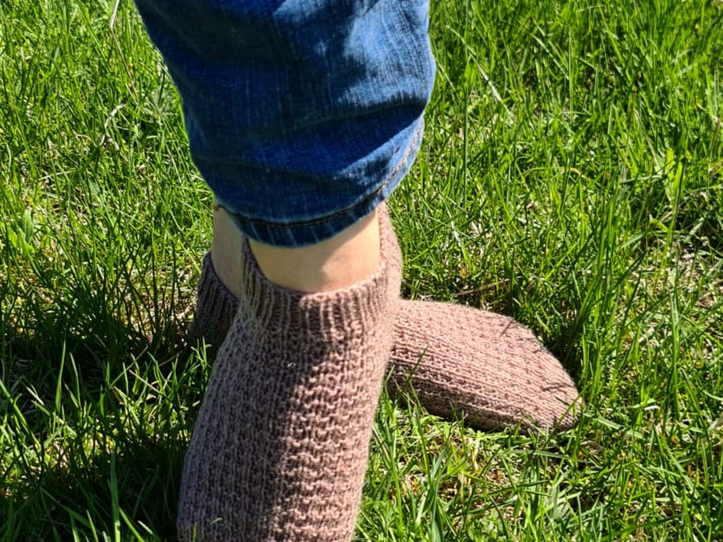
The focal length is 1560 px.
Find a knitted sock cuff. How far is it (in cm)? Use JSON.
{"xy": [315, 306], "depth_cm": 83.5}
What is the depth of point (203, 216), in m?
1.13
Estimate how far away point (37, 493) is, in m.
0.88
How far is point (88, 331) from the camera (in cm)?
101.0
